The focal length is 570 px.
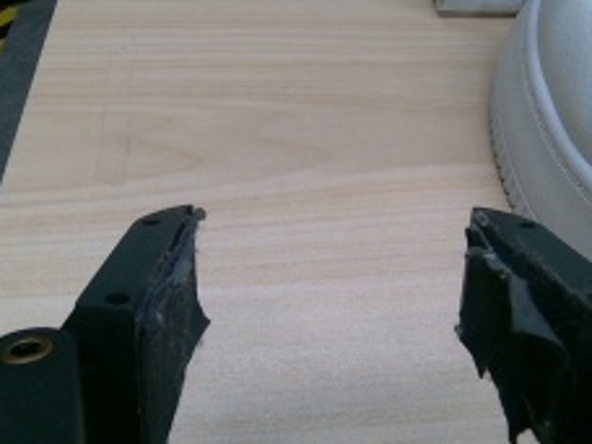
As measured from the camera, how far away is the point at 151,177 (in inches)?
6.86

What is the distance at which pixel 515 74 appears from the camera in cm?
18.7

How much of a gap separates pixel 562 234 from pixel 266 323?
82 millimetres

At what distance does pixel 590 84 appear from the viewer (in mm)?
148

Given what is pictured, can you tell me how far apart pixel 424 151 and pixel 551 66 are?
0.05m

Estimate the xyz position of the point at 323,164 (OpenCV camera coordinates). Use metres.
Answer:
(0.009, -0.018, 0.182)

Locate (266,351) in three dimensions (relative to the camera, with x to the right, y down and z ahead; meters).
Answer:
(-0.007, 0.032, 0.137)

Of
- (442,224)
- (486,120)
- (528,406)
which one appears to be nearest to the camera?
(528,406)

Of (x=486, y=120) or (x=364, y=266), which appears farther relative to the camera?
(x=486, y=120)

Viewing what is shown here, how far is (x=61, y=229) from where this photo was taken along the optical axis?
0.16 meters

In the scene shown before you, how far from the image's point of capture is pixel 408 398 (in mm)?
131

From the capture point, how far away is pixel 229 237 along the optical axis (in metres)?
0.16

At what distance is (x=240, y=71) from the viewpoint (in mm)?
214

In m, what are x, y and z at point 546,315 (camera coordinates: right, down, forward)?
(0.035, 0.013, 0.079)

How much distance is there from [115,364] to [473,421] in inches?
3.56

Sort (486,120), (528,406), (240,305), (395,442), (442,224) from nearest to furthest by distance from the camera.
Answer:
(528,406)
(395,442)
(240,305)
(442,224)
(486,120)

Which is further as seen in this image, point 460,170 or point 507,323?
point 460,170

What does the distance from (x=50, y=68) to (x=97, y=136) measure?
46 mm

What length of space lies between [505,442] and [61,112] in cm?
16.8

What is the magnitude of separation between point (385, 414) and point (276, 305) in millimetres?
38

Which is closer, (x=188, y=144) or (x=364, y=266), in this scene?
(x=364, y=266)

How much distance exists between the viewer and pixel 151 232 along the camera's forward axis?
9.1cm

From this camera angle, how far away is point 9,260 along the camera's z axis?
0.15 metres
